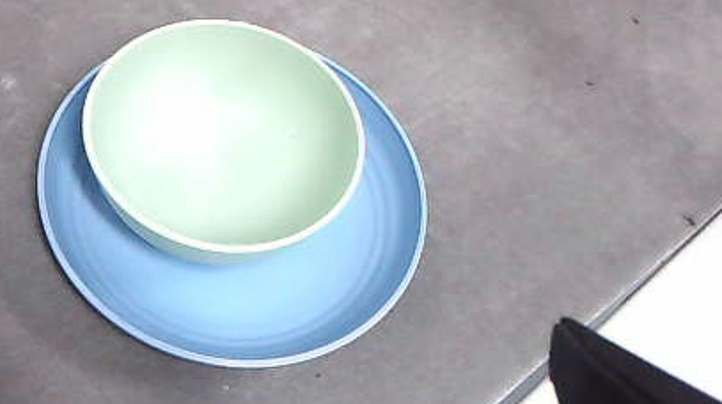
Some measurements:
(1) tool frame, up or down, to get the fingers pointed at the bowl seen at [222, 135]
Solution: Down.
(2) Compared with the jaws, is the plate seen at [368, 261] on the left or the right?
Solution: Right.
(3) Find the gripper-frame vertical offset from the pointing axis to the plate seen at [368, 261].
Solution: 0.127 m down.
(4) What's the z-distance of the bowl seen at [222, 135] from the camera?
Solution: Roughly 0.448 m.
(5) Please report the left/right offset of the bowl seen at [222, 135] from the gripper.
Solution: 0.020 m left.
